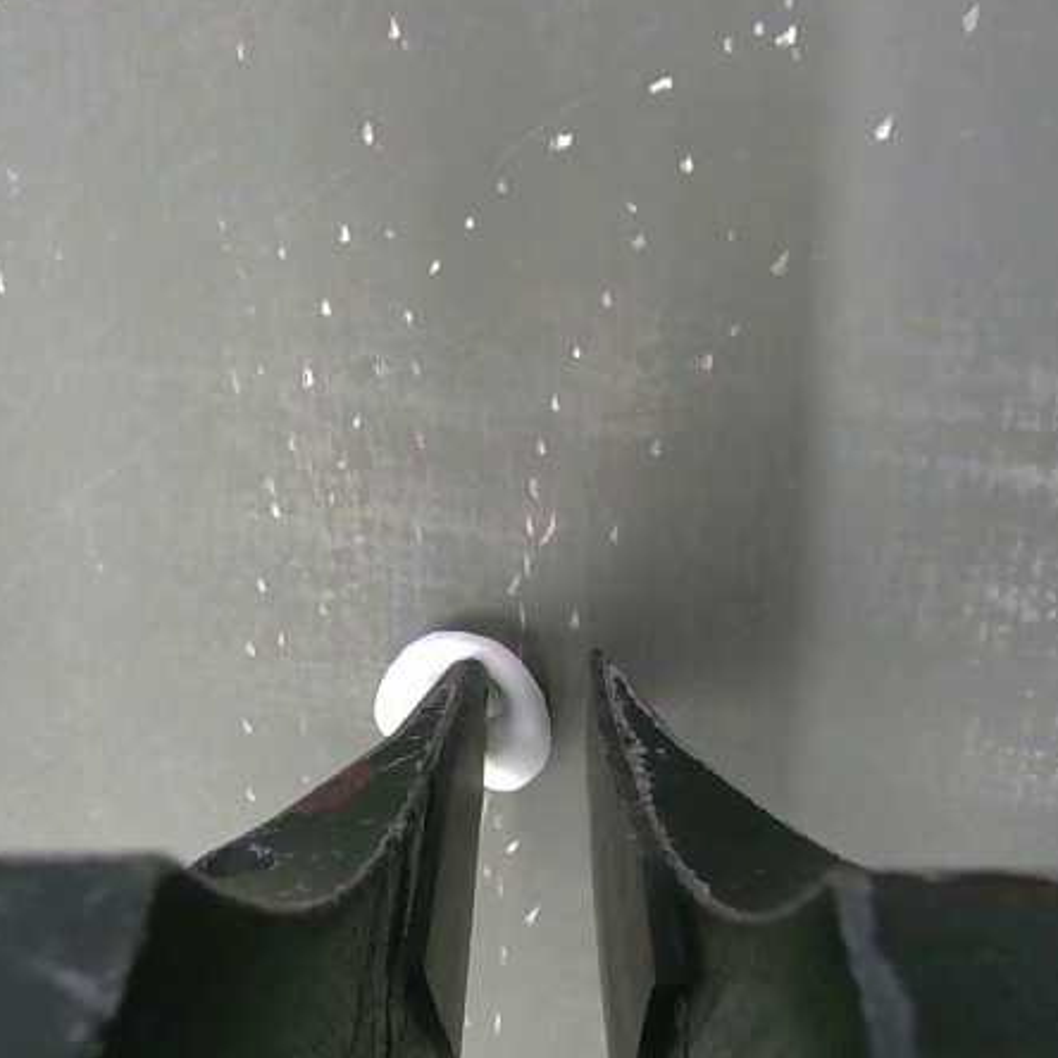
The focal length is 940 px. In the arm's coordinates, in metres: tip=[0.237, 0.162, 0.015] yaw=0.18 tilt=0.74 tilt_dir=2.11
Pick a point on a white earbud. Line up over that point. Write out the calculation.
White earbud: at (515, 735)
Going straight down, the gripper lands at: (542, 673)
Offset right in the picture ≈ -0.004 m
Offset up in the picture ≈ -0.010 m
Picture right, in the arm's axes = (cos(yaw), sin(yaw)) = (cos(0.18), sin(0.18)) = (0.984, 0.179)
Picture up, in the arm's axes = (-sin(yaw), cos(yaw)) = (-0.179, 0.984)
Move = offset right × picture right + offset up × picture up = -0.004 × (0.984, 0.179) + (-0.010) × (-0.179, 0.984) = (-0.002, -0.011) m
Target = tip + move = (0.237, 0.162) + (-0.002, -0.011) = (0.235, 0.151) m
Distance to move = √((-0.002)² + (-0.011)²) = 0.011 m
Lined up before the move (within 0.02 m)? 0.011 < 0.02, so yes
